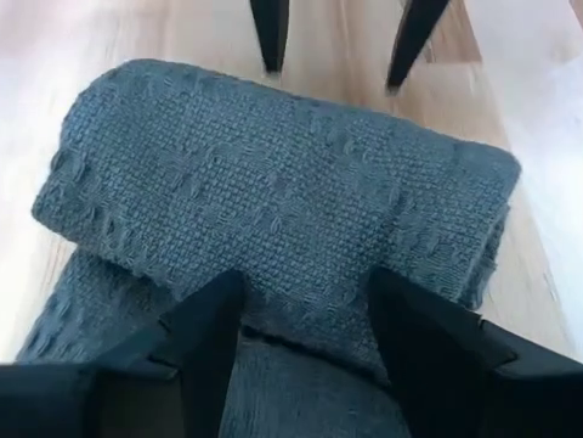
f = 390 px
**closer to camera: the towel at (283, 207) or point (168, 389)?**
point (168, 389)

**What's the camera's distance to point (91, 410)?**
33 millimeters

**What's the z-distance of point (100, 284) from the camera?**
118 millimeters

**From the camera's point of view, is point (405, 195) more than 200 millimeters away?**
no

